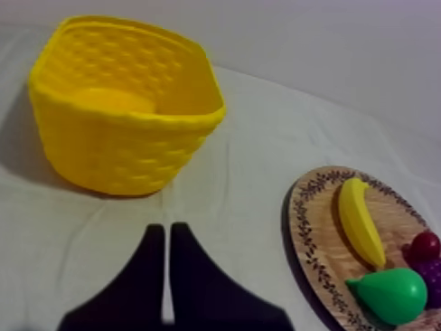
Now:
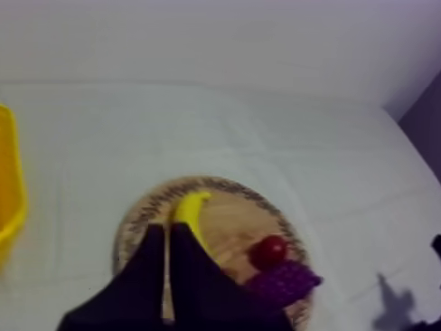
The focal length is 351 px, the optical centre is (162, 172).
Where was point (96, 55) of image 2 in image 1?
[262, 51]
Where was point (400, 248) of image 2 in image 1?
out of view
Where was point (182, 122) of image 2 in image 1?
[336, 130]
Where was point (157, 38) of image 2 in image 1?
[319, 47]
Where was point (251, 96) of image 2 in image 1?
[390, 130]
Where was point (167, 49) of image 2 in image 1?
[326, 60]
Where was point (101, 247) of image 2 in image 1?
[267, 204]
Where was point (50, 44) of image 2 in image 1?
[222, 28]
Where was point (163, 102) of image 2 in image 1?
[317, 111]
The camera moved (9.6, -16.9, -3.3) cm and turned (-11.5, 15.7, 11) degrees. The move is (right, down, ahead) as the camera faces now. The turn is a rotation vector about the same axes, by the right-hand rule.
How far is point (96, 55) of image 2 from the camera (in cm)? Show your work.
Match in image 1: (262, 51)
Lens distortion: too large to triangulate
Estimated depth ~ 66.9 cm
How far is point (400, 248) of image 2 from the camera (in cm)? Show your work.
Match in image 1: out of view, so can't triangulate
Estimated depth ~ 66.3 cm
